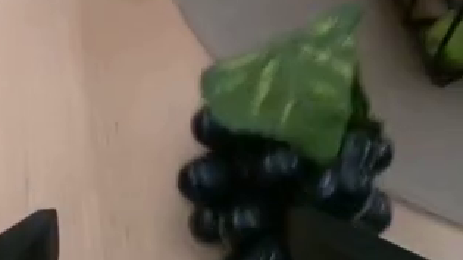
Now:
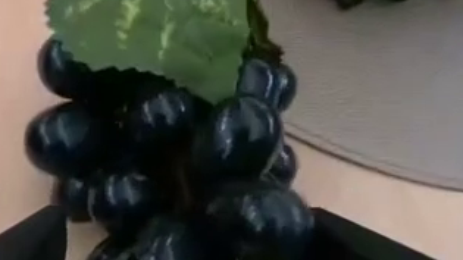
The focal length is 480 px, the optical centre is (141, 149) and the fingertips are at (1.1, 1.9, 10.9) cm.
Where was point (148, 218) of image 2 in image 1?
[260, 239]
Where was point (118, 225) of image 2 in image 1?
[239, 243]
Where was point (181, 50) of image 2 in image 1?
[298, 122]
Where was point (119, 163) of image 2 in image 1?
[244, 200]
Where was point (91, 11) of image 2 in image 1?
[234, 89]
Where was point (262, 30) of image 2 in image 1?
[364, 110]
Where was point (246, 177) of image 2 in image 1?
[342, 219]
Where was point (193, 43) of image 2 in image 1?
[307, 117]
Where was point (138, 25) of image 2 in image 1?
[268, 101]
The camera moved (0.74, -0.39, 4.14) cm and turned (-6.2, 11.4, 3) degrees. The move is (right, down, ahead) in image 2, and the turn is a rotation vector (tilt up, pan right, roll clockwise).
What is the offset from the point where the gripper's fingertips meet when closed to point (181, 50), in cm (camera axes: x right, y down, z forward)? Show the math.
Same point in image 1: (298, 122)
Lens distortion: small
Corrected for the turn = (298, 122) rotated by (6.2, -11.4, -3) degrees = (196, 66)
Shift in y = 66 - 50 = 16 px
Pixels from centre = 66 - 149 = -83 px
Depth = (focal length * move down - pixels from centre * move ahead) / shift = (480 * (-0.39) - (-83) * 4.14) / 16 = (-187.2 - (-343.62)) / 16 = 156.42 / 16 = 9.8 cm
Right of the camera = (x - centre x) * depth / focal length = (181 - 141) * 9.8 / 480 = 0.8 cm
Down from the camera = (y - centre y) * depth / focal length = (50 - 149) * 9.8 / 480 = -2.0 cm
From the fingertips = (right, down, depth) - fingertips = (0.8, -2.0, 9.8) - (1.1, 1.9, 10.9) = (-0.3, -3.9, -1.1) cm
Is that point where the fingertips would close? no
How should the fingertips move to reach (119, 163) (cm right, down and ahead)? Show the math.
Same point in image 1: (244, 200)
Lens distortion: small
Corrected for the turn = (244, 200) rotated by (6.2, -11.4, -3) degrees = (148, 144)
Shift in x = 148 - 119 = 29 px
Pixels from centre = 148 - 141 = 7 px
Depth = (focal length * move right - pixels from centre * move ahead) / shift = (480 * 0.74 - 7 * 4.14) / 29 = (355.2 - 28.98) / 29 = 326.22 / 29 = 11.2 cm
Right of the camera = (x - centre x) * depth / focal length = (119 - 141) * 11.2 / 480 = -0.5 cm
Down from the camera = (y - centre y) * depth / focal length = (163 - 149) * 11.2 / 480 = 0.3 cm
From the fingertips = (right, down, depth) - fingertips = (-0.5, 0.3, 11.2) - (1.1, 1.9, 10.9) = (-1.6, -1.6, 0.3) cm
Is that point where the fingertips would close? maybe
